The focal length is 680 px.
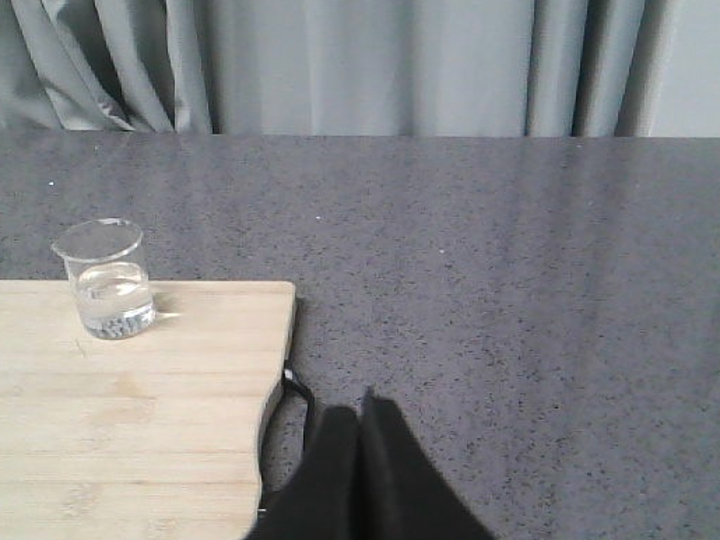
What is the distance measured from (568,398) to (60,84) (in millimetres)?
617

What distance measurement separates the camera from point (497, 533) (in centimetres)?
33.2

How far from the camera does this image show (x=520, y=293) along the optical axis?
1.645 feet

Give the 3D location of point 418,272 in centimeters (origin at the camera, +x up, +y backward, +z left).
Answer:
(-0.2, -52.6, -4.5)

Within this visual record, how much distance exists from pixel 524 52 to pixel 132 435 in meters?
0.546

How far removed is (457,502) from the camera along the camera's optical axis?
3.25 inches

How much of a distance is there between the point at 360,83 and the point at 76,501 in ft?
1.720

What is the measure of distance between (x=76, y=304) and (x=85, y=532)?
189mm

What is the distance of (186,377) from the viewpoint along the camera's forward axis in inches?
15.77

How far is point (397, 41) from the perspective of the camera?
0.709 meters

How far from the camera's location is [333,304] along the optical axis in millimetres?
492

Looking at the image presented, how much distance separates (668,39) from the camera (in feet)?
2.260

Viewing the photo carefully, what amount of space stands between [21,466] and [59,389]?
0.055 m

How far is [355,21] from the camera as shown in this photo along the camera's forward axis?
0.694 meters

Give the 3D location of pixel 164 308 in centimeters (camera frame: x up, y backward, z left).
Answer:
(-2.6, -45.7, 13.0)

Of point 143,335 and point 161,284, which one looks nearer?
point 143,335

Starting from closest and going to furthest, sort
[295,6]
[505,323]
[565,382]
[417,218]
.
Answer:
1. [565,382]
2. [505,323]
3. [417,218]
4. [295,6]

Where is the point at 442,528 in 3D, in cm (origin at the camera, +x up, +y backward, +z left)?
(-2.9, -7.6, -0.9)

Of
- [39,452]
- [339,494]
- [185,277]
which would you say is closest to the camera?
[339,494]

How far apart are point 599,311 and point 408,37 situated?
37.5cm

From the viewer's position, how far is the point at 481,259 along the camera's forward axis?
1.776 feet

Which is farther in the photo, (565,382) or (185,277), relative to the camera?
(185,277)
